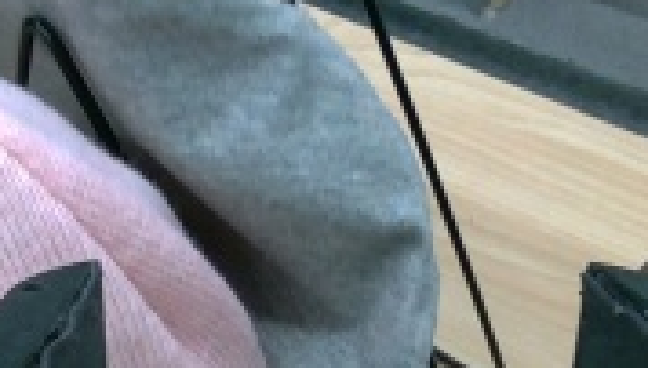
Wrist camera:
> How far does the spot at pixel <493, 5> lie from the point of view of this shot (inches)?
approx. 58.9 inches
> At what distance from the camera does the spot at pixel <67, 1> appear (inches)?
approx. 5.9 inches
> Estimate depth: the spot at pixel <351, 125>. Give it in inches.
approx. 6.5 inches
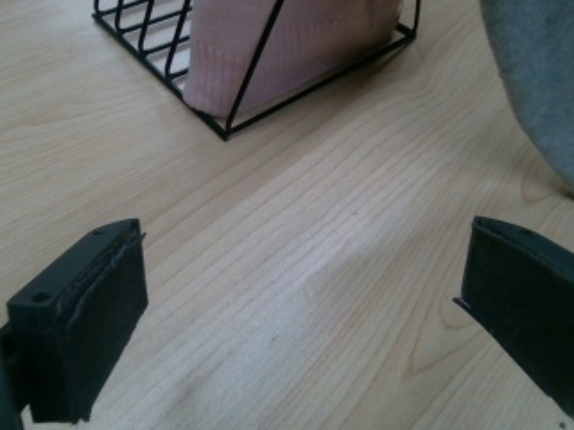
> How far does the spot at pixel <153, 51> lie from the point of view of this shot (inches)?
approx. 10.2 inches
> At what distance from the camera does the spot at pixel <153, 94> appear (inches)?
approx. 9.4 inches
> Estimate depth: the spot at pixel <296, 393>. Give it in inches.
approx. 5.9 inches
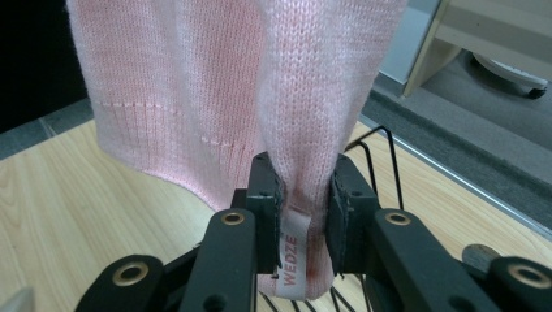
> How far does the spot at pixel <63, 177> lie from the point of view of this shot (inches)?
approx. 15.7 inches
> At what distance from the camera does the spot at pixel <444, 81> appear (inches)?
approx. 58.0 inches
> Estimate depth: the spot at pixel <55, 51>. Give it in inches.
approx. 45.4 inches
